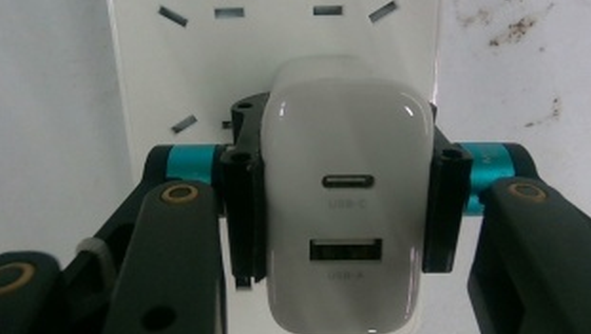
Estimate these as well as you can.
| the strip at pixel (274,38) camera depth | 4.2 in |
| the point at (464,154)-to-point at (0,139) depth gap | 2.4 in |
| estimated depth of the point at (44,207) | 6.0 in |
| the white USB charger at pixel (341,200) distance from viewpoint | 3.3 in |
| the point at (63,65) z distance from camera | 5.3 in |
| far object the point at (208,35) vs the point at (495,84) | the point at (495,84) |
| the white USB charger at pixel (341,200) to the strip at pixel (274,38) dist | 1.9 in |
